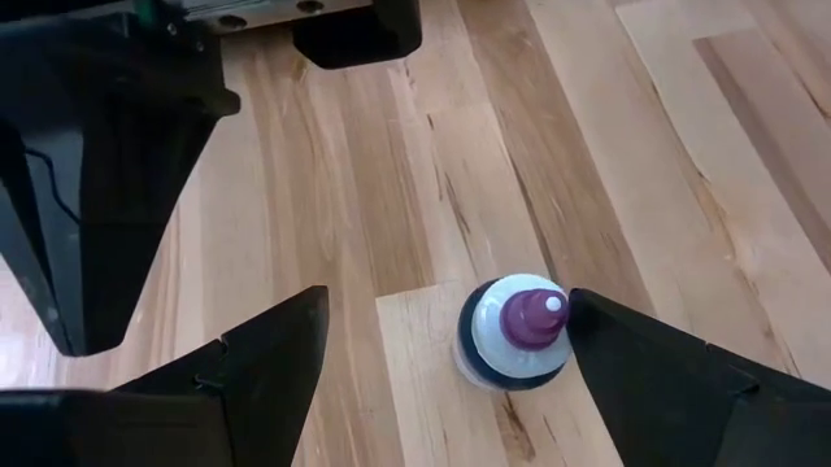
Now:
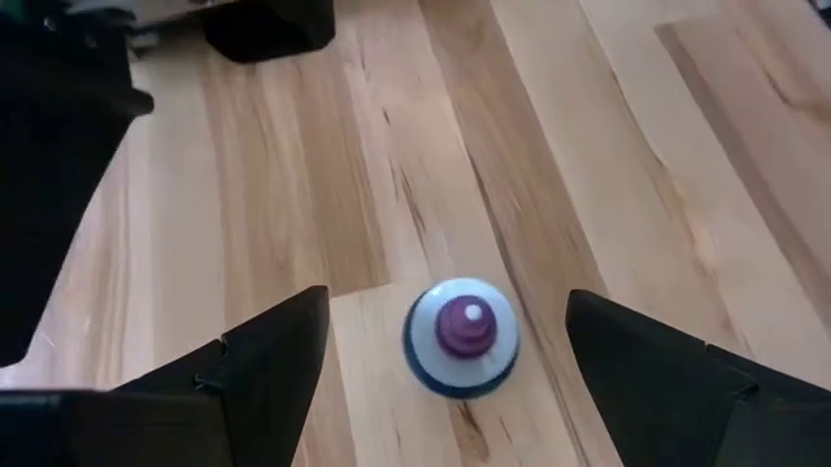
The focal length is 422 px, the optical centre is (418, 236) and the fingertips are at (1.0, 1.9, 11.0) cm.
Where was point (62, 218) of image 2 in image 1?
[151, 213]
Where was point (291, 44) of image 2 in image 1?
[381, 52]
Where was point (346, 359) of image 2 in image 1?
[392, 358]
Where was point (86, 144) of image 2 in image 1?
[177, 140]
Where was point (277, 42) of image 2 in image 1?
[360, 45]
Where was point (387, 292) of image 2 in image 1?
[433, 293]
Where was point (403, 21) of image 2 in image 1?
[446, 30]
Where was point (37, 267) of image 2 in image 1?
[126, 262]
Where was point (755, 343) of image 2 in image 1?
[797, 353]
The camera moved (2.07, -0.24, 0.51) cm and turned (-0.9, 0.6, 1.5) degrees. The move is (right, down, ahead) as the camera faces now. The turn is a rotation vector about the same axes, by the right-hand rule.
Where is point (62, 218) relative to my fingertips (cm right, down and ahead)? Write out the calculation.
Match in image 1: (151, 213)
Lens distortion: small
Corrected for the turn = (151, 213) rotated by (0.9, -0.6, -1.5) degrees = (144, 213)
Shift in x = 144 - 62 = 82 px
Pixels from centre = 144 - 418 = -274 px
Depth = (focal length · move right - pixels from centre · move ahead) / shift = (422 · 2.07 - (-274) · 0.51) / 82 = (873.54 - (-139.74)) / 82 = 1013.28 / 82 = 12.4 cm
Right of the camera = (x - centre x) · depth / focal length = (62 - 418) · 12.4 / 422 = -10.5 cm
Down from the camera = (y - centre y) · depth / focal length = (218 - 236) · 12.4 / 422 = -0.5 cm
Offset = (right, down, depth) - fingertips = (-10.5, -0.5, 12.4) - (1.0, 1.9, 11.0) = (-11.5, -2.4, 1.4) cm
Between the fingers? no
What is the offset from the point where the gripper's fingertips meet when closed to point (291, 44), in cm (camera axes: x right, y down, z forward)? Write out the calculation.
Match in image 1: (381, 52)
Lens distortion: small
Corrected for the turn = (381, 52) rotated by (0.9, -0.6, -1.5) degrees = (371, 45)
Shift in x = 371 - 291 = 80 px
Pixels from centre = 371 - 418 = -47 px
Depth = (focal length · move right - pixels from centre · move ahead) / shift = (422 · 2.07 - (-47) · 0.51) / 80 = (873.54 - (-23.97)) / 80 = 897.51 / 80 = 11.2 cm
Right of the camera = (x - centre x) · depth / focal length = (291 - 418) · 11.2 / 422 = -3.4 cm
Down from the camera = (y - centre y) · depth / focal length = (44 - 236) · 11.2 / 422 = -5.1 cm
Offset = (right, down, depth) - fingertips = (-3.4, -5.1, 11.2) - (1.0, 1.9, 11.0) = (-4.4, -7.0, 0.2) cm
Between the fingers? no
